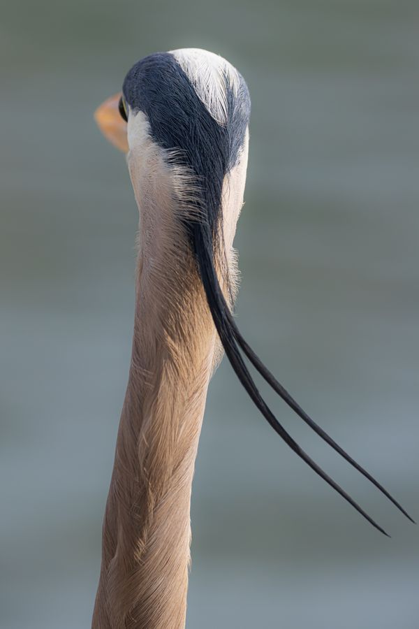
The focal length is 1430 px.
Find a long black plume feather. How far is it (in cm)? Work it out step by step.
Pixel: (246, 380)
Opposite edges: (194, 225), (387, 535)
Size in the image = √((387 − 194)² + (535 − 225)²) = 365 px
Physical size ≈ 16.5 cm
Depth = focal length × physical size / size in the image = 1430 × 16.5 / 365 = 64.6 cm
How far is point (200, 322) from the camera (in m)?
0.68
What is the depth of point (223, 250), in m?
0.67
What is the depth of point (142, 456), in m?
0.69
